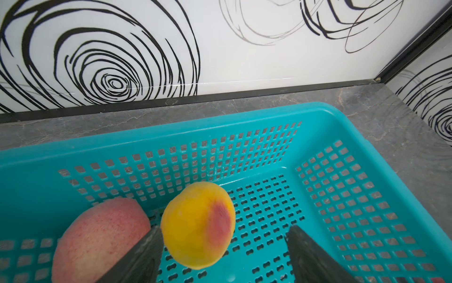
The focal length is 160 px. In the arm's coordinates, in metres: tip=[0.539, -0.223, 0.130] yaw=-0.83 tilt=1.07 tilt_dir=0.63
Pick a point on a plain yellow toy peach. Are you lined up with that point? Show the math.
Plain yellow toy peach: at (198, 218)
Spot straight below the gripper: (212, 240)
Offset right in the image ≈ -0.013 m
Offset up in the image ≈ 0.015 m
Image right, in the arm's axes = (cos(yaw), sin(yaw)) = (cos(-0.83), sin(-0.83)) = (0.675, -0.738)
Image up, in the arm's axes = (-sin(yaw), cos(yaw)) = (0.738, 0.675)
Move = offset right * image right + offset up * image up = -0.013 * (0.675, -0.738) + 0.015 * (0.738, 0.675) = (0.002, 0.020) m
Goal = tip + move = (0.539, -0.223) + (0.002, 0.020) = (0.541, -0.203) m
Length of the move = sqrt(0.002^2 + 0.020^2) = 0.02010 m
Lined up (within 0.02 m)? 0.02010 >= 0.02, so no
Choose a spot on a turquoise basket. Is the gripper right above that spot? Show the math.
Turquoise basket: at (299, 170)
Spot straight below the gripper: (212, 240)
Offset right in the image ≈ 0.142 m
Offset up in the image ≈ 0.096 m
Image right, in the arm's axes = (cos(yaw), sin(yaw)) = (cos(-0.83), sin(-0.83)) = (0.675, -0.738)
Image up, in the arm's axes = (-sin(yaw), cos(yaw)) = (0.738, 0.675)
Move = offset right * image right + offset up * image up = 0.142 * (0.675, -0.738) + 0.096 * (0.738, 0.675) = (0.167, -0.040) m
Goal = tip + move = (0.539, -0.223) + (0.167, -0.040) = (0.706, -0.263) m
Length of the move = sqrt(0.167^2 + (-0.040)^2) = 0.172 m
Lined up (within 0.02 m)? 0.172 >= 0.02, so no
